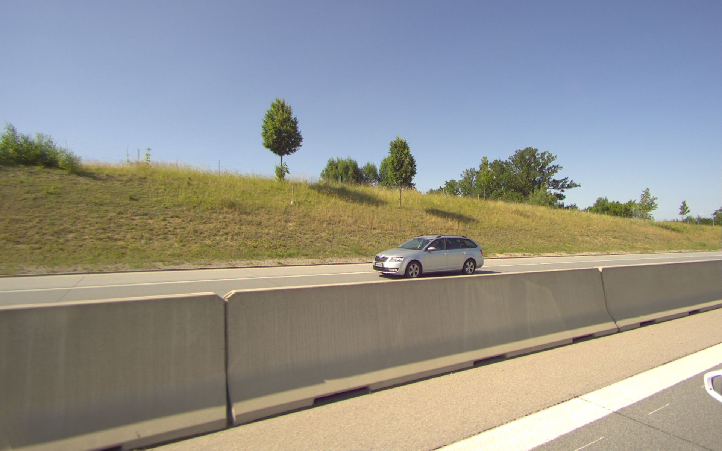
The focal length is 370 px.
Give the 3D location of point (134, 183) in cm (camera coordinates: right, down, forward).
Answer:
(-1379, -256, 2228)

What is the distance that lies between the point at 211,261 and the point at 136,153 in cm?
1471

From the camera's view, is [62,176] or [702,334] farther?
[62,176]

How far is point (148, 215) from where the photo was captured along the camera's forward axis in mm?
19410

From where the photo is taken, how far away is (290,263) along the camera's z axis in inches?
670

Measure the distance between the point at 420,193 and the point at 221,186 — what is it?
19.8 metres

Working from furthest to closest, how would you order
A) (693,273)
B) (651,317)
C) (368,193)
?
(368,193) > (693,273) > (651,317)

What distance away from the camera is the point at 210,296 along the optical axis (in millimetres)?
8581

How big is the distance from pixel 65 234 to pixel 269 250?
8.72 m

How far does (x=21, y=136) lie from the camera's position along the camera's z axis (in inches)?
858

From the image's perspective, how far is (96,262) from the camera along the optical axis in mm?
14310

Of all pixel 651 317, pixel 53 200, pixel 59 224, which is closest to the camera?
pixel 651 317

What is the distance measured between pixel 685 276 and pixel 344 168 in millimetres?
47229

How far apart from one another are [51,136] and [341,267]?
21293 millimetres

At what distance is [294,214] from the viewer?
2368cm

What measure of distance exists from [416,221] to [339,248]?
9.09 meters

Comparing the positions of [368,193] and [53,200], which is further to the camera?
[368,193]

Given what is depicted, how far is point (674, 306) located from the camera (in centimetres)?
724

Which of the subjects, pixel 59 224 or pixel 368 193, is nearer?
pixel 59 224

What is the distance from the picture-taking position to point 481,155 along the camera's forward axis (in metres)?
37.7

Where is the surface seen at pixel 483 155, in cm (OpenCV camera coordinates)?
(1214, -712, 3750)

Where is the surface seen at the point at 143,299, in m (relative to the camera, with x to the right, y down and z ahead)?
(-4.87, 1.52, 8.19)

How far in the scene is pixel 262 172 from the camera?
1152 inches
